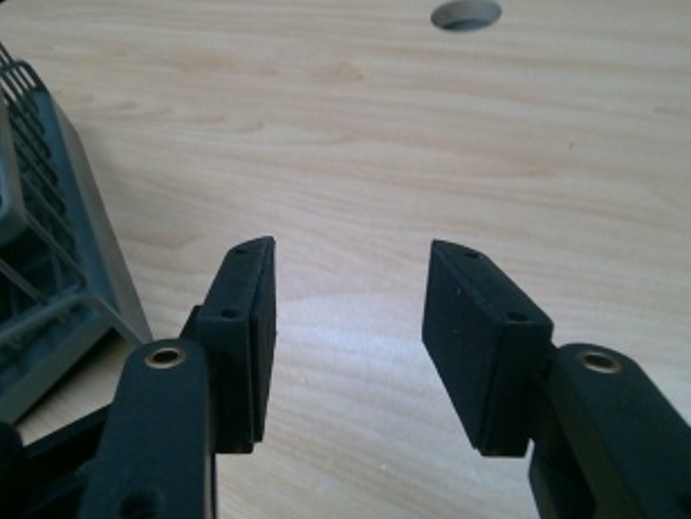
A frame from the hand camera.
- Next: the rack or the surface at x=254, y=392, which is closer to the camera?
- the surface at x=254, y=392
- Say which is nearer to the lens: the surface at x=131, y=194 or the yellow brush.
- I can't tell, because I don't see any yellow brush.
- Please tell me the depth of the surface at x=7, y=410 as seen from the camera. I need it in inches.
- 7.9 inches
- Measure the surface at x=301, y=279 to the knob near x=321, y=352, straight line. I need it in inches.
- I'd need a view that shows the knob, and this one doesn't.
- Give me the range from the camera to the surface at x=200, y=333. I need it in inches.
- 2.9 inches
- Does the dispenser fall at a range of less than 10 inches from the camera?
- This photo doesn't show any dispenser.
